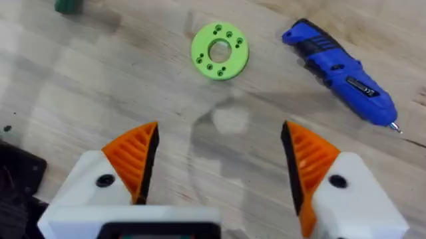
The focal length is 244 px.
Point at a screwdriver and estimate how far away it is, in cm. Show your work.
Position in the image: (343, 71)
Opposite edges: (292, 25), (395, 123)
Span in pixels = sqrt((395 - 292)^2 + (123 - 25)^2) = 142 px
True span ≈ 20.4 cm
Depth = focal length * true span / span in pixels = 244 * 20.4 / 142 = 35.1 cm
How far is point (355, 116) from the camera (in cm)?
38.8
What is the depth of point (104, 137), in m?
0.42
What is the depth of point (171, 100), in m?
0.41
